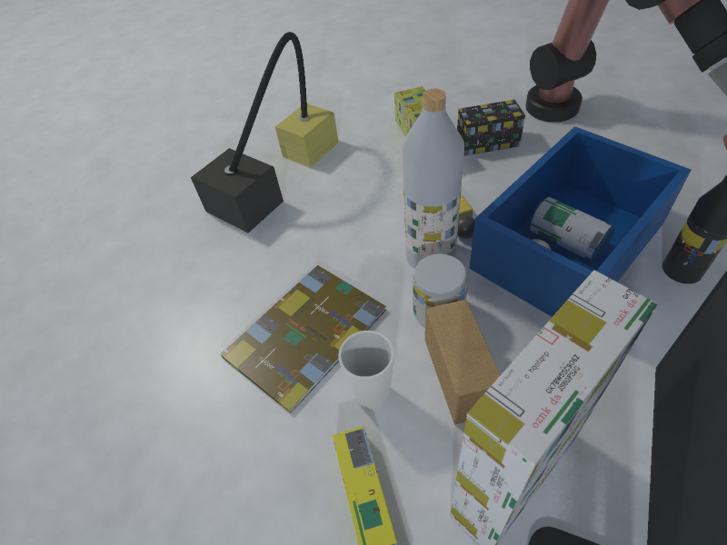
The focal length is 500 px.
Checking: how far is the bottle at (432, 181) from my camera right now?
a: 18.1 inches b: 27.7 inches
b
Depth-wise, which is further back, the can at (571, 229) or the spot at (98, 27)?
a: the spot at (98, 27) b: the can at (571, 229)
a
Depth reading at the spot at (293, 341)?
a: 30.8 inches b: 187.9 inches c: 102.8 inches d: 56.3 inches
a
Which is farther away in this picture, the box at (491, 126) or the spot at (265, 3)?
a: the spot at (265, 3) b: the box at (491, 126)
a
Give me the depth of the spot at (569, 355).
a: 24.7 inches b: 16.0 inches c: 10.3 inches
b
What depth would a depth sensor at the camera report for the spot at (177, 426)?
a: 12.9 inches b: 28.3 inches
b
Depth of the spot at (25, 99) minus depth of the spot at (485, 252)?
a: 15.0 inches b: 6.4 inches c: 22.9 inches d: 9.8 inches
c
